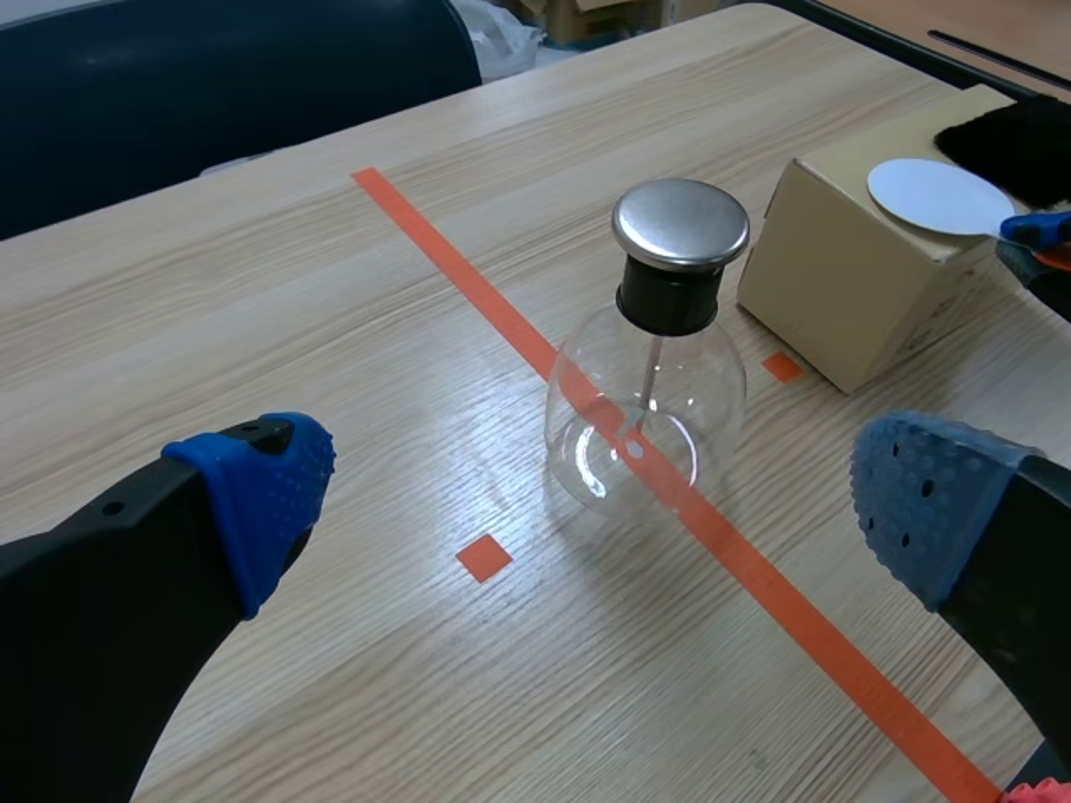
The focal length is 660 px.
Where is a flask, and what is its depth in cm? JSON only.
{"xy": [645, 404], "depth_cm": 27.8}
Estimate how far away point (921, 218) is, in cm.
31.6
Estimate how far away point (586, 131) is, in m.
0.539
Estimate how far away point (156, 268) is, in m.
0.426
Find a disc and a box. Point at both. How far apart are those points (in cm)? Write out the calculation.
Disc: pixel (941, 191), depth ≈ 33.2 cm
Box: pixel (837, 285), depth ≈ 35.6 cm
Offset in the image plane ≈ 6.1 cm
Depth offset = 35.6 - 33.2 = 2.4 cm
Distance = √(offset in the image plane² + depth offset²) = √(6.1² + 2.4²) = 6.6 cm
